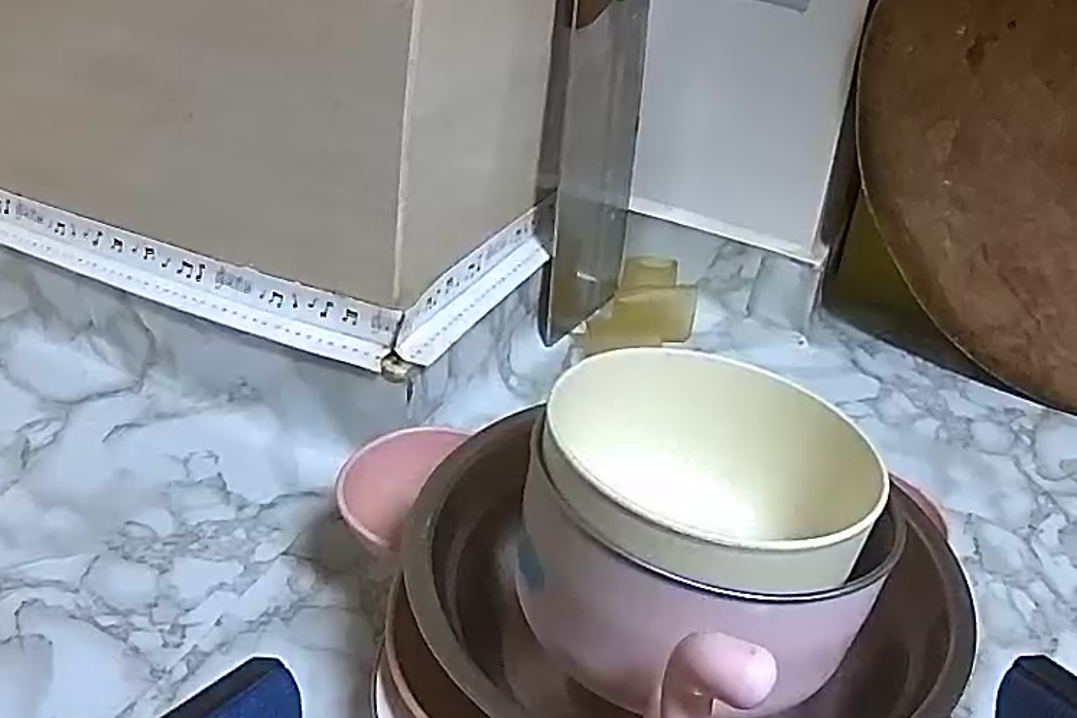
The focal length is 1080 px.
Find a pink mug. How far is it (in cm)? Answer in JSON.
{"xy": [682, 655], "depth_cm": 29.0}
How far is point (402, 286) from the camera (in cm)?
46.7
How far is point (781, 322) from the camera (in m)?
0.67
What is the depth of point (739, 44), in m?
0.60
